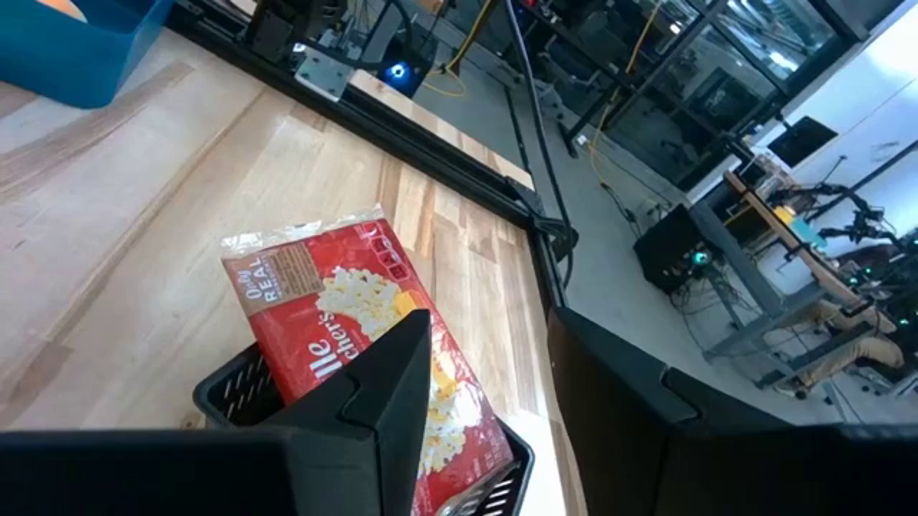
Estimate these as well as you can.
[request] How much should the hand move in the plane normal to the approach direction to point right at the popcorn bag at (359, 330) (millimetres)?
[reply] Left 60 mm, then down 62 mm.
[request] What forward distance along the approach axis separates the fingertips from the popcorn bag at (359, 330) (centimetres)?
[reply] 11.2 cm.
